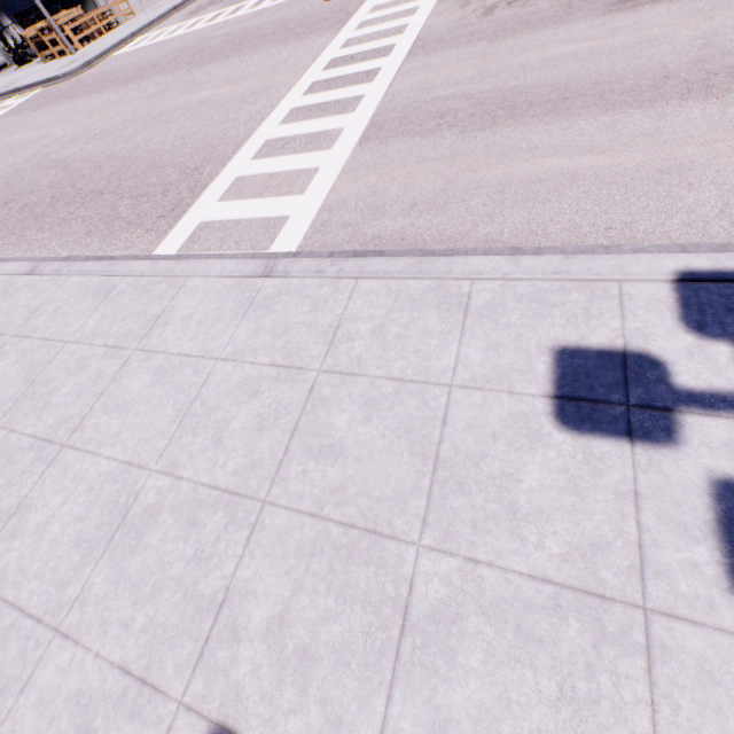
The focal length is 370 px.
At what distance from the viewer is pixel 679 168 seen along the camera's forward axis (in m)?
4.19

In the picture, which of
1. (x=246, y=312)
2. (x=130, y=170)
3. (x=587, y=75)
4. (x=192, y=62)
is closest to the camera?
(x=246, y=312)

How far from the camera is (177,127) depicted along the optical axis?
32.8ft

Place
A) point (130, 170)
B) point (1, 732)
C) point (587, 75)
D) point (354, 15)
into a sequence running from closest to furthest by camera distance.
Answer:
1. point (1, 732)
2. point (587, 75)
3. point (130, 170)
4. point (354, 15)

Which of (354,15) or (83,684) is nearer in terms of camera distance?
(83,684)

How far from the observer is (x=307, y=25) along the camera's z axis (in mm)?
12820

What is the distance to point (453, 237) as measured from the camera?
451 centimetres

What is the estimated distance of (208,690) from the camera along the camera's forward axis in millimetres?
2287

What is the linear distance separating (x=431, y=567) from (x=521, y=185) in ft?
15.2

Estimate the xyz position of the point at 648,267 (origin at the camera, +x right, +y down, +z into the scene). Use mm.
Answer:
(2447, -862, 3189)

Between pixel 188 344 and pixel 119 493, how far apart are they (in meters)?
1.69

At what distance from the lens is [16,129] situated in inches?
626

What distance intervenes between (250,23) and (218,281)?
58.3 feet

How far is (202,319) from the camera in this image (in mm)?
4445

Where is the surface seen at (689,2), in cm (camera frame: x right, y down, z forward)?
(565, -637, 642)

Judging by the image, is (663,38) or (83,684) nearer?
(83,684)

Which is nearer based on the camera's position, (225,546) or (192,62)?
(225,546)

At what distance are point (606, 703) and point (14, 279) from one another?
936 cm

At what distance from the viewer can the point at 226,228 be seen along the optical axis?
6113mm

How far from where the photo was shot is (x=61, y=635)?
2717 mm

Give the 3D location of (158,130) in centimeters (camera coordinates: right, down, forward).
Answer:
(-585, -666, 1032)

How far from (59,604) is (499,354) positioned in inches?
159

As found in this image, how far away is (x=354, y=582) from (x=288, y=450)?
1155mm
